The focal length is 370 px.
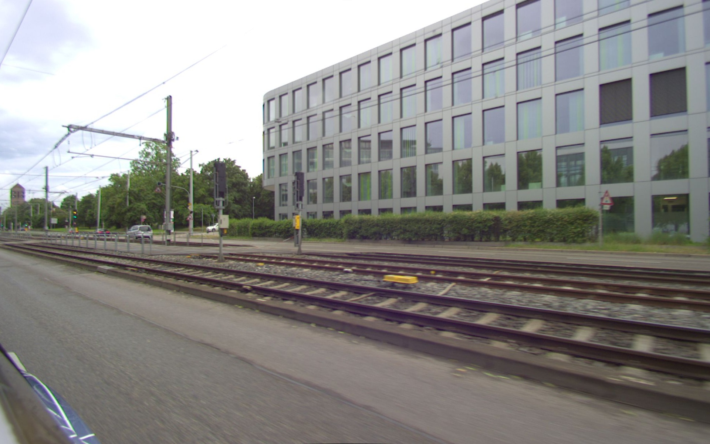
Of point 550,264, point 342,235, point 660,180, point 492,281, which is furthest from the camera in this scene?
point 342,235

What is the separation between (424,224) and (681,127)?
15.1 meters

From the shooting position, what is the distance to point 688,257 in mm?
14767

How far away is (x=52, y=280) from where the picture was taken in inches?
415

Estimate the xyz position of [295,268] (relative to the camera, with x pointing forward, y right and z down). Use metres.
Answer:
(12.27, -1.79, 1.56)

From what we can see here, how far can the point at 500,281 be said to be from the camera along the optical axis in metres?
9.22

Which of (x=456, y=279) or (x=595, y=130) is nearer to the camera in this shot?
(x=456, y=279)

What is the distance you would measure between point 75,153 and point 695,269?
1159 inches

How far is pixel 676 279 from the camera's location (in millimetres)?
8710

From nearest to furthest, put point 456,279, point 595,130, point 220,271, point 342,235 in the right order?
point 456,279, point 220,271, point 595,130, point 342,235

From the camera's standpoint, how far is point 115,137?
79.7ft

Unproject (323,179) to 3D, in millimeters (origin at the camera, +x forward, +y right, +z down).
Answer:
(39874, -2784, -4325)

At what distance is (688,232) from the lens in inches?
784

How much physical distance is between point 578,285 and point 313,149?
35753mm

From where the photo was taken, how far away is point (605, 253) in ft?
55.5

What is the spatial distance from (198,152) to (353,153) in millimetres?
14740

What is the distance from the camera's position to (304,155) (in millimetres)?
41786

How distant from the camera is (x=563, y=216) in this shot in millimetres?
19528

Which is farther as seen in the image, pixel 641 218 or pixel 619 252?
pixel 641 218

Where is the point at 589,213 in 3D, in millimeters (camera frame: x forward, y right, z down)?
(18900, 12278, -376)

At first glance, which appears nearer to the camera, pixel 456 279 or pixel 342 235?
pixel 456 279

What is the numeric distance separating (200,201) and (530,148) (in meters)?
66.5

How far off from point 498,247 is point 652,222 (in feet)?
31.3
